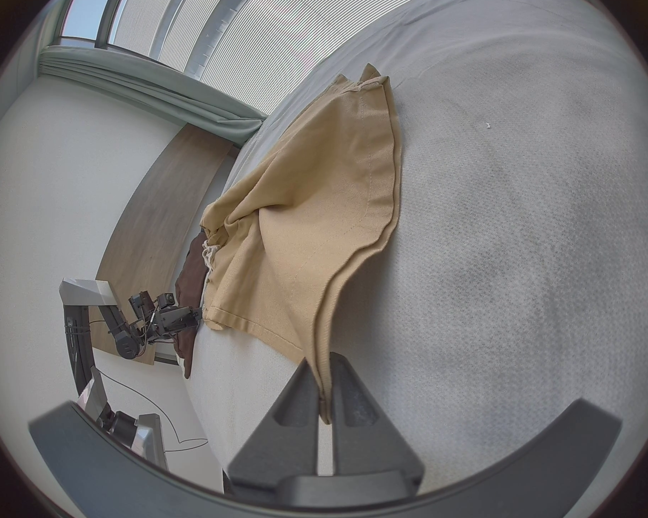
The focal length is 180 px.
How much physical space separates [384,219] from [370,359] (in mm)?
71

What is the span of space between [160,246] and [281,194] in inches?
39.16

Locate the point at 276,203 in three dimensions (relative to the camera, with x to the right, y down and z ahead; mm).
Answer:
(-48, -57, 179)

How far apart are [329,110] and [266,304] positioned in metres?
0.169

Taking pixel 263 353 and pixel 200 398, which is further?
pixel 200 398

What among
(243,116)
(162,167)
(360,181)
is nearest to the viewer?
(360,181)

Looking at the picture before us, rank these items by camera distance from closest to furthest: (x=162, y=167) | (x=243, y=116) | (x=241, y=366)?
(x=241, y=366)
(x=162, y=167)
(x=243, y=116)

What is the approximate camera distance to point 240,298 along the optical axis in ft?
0.580

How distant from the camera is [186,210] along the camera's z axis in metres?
0.893

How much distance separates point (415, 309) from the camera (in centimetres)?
7.3

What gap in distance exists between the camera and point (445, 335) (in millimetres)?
61

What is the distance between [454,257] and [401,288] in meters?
0.027

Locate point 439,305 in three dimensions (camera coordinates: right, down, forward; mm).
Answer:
(47, 19, 66)

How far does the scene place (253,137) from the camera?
39.46 inches

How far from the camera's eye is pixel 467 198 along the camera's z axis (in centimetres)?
6.9

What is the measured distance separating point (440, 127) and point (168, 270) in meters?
1.108

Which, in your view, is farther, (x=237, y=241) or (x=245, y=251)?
(x=237, y=241)

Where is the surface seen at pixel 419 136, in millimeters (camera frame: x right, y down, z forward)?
(62, -79, 98)

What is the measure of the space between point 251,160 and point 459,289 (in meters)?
0.680

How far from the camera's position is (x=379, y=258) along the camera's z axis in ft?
0.310

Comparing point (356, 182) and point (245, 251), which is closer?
point (356, 182)

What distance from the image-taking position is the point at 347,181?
12.3cm

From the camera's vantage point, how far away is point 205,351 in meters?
0.293
